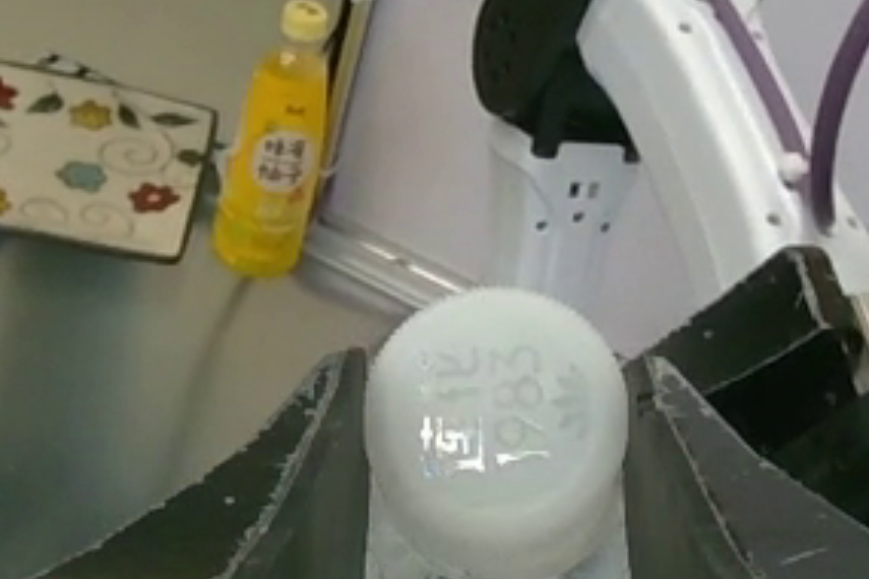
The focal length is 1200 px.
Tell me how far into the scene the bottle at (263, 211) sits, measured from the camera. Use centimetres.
87.2 centimetres

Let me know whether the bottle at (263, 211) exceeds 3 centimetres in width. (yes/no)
yes

